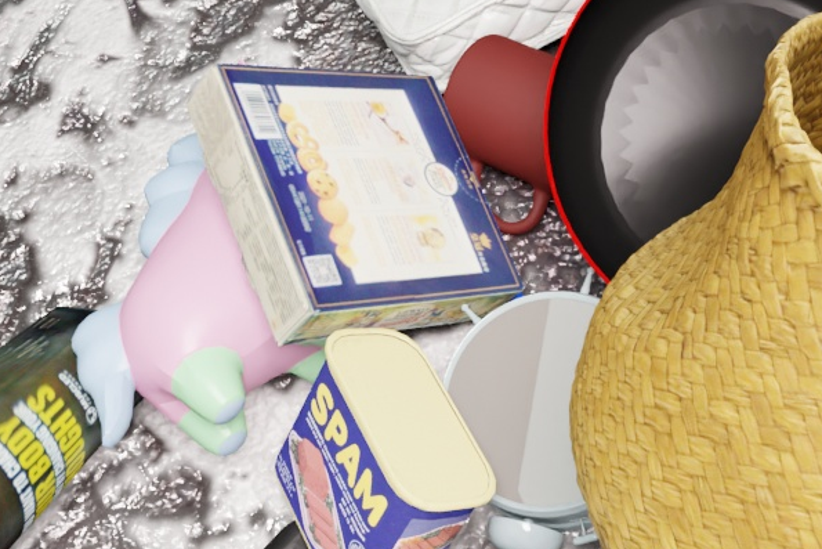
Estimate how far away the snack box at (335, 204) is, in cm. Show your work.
Edges: (293, 68), (399, 330)
Real size ≈ 15.2 cm
Size in pixels = √((399 − 293)² + (330 − 68)²) = 283 px
Focal length ≈ 1270 px
Depth = focal length × real size ÷ size in pixels = 1270 × 15.2 ÷ 283 = 68.2 cm
